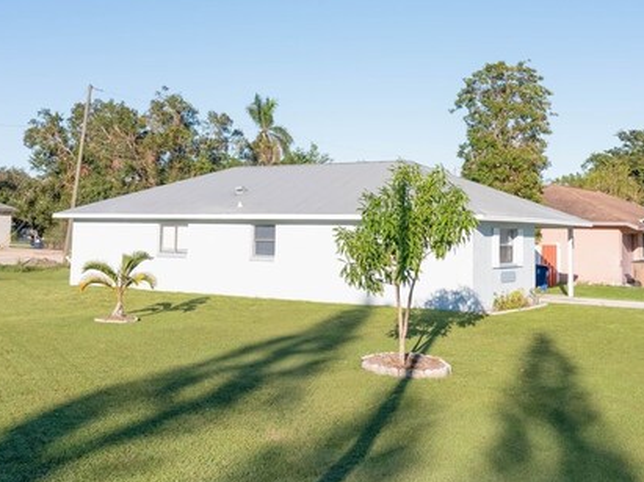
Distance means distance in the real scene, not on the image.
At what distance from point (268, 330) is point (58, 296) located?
9.25 m

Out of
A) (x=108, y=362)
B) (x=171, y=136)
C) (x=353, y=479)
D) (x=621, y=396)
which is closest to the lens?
(x=353, y=479)

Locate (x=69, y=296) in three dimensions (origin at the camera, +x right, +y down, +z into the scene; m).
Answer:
(-7.99, 1.78, 19.70)

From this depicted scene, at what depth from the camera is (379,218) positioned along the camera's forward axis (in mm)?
9447

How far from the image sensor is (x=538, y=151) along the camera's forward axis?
38835 millimetres

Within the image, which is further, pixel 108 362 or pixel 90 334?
pixel 90 334

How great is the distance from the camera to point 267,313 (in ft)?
53.6

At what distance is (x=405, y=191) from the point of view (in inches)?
375

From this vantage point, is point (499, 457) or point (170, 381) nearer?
point (499, 457)

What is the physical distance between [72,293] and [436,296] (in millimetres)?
12148

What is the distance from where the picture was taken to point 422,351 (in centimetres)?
1123

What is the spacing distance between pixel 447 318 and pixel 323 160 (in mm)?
37787

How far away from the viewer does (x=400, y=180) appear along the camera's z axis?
958cm

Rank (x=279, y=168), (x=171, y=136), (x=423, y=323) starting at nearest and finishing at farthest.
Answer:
(x=423, y=323)
(x=279, y=168)
(x=171, y=136)

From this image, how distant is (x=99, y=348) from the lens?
1128cm

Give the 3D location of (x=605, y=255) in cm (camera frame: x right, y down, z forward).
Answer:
(1316, 69, 2613)

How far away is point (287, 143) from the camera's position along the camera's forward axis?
50369mm

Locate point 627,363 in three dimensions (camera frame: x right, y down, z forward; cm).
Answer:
(552, 223, 1013)

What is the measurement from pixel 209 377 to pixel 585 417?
5.40 metres

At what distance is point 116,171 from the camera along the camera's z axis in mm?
49770

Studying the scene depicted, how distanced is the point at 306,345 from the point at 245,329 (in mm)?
2354

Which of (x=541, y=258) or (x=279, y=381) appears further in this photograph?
(x=541, y=258)

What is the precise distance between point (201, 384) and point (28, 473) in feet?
10.9
